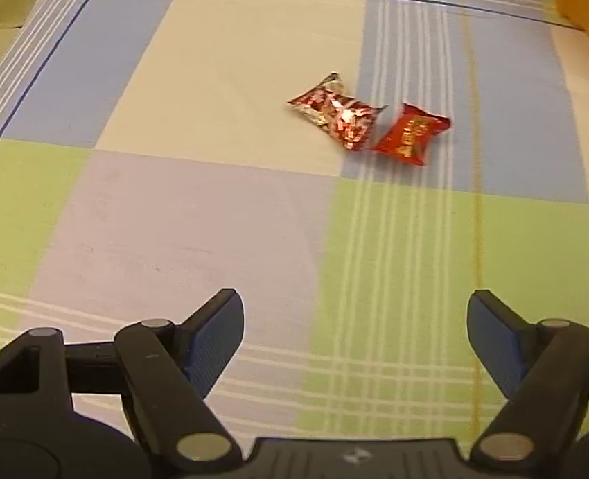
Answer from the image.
### Report the depth value at the point at (343,263).
0.253 metres

### Which is closer: the point at (503,19), the point at (379,227)?
the point at (379,227)

### camera to the point at (111,13) distance pls
0.353 metres

### How far does the point at (587,242) lie from the point of view of this shot?
0.253 metres

### Straight-line distance, the point at (432,163) to the point at (111,13)?
0.265 metres

### Does the gap between the lens and the point at (205,211) exceed 0.1 metres?
yes

### Range to the point at (432,163)?
0.282 metres

